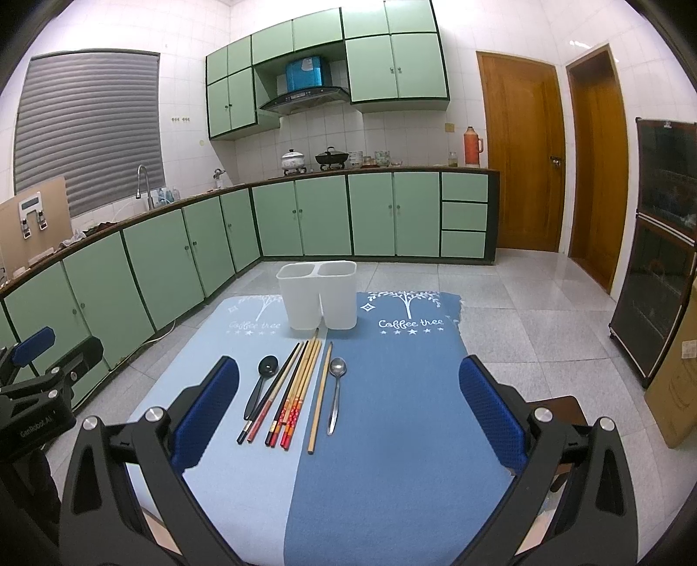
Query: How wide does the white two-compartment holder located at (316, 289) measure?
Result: 14 cm
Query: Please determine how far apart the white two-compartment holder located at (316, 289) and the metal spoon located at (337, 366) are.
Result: 15 cm
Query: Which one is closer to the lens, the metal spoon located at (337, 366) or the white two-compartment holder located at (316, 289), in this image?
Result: the metal spoon
